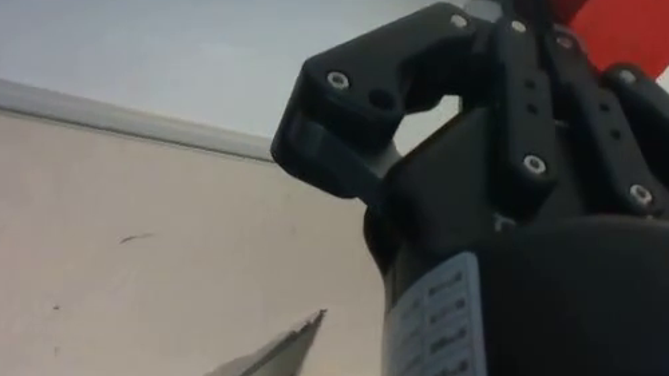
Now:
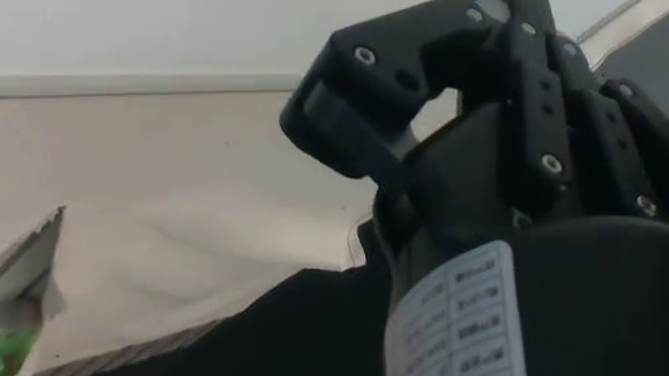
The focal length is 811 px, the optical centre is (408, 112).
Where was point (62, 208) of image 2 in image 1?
[323, 311]
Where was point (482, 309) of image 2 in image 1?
moved
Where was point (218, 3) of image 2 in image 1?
hidden
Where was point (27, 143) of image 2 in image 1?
[322, 231]
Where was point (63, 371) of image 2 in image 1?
out of view
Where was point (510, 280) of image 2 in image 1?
moved
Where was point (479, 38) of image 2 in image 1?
moved
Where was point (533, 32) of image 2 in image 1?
moved
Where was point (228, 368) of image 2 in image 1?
out of view
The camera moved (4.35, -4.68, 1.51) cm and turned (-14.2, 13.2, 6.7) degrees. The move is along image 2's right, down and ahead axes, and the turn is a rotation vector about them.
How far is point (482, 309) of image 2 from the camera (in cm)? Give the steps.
Same point in image 1: it moved, so can't triangulate
Depth ≈ 11.1 cm
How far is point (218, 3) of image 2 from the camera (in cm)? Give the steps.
Same point in image 1: hidden, so can't triangulate
Depth ≈ 35.0 cm
